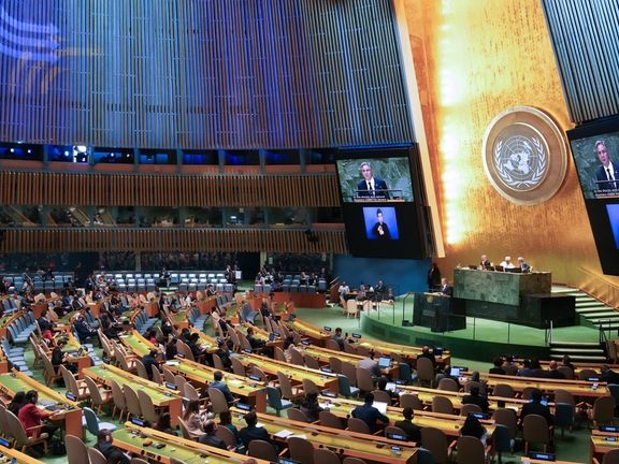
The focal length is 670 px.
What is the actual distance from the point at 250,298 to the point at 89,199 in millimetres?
9539

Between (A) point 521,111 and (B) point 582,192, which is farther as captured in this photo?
(A) point 521,111

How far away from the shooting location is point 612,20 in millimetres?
14784

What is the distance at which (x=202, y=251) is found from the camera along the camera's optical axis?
101 ft

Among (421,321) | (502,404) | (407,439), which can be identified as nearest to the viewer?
(407,439)

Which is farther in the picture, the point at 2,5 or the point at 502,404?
the point at 2,5

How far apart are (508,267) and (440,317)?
247cm

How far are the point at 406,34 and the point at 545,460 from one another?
1955 centimetres

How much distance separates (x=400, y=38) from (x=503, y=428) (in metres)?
18.5

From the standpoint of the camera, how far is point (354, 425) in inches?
317

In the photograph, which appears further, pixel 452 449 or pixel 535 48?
pixel 535 48

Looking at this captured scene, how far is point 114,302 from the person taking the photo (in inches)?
840

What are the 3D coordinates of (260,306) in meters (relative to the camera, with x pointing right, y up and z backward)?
(-1.58, -2.43, -21.82)

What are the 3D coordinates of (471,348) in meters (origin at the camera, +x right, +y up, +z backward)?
(3.82, -2.76, -15.68)

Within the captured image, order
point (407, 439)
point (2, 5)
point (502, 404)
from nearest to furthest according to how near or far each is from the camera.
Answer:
point (407, 439)
point (502, 404)
point (2, 5)

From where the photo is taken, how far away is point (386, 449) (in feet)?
23.3

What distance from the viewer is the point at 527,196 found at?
20016mm

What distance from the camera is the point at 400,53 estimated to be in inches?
951

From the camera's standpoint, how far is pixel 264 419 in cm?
845

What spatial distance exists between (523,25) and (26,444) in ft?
55.8

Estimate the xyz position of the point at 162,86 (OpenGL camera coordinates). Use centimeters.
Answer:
(-623, 620, -2878)

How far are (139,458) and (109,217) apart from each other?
80.9 ft

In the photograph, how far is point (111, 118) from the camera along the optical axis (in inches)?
1121
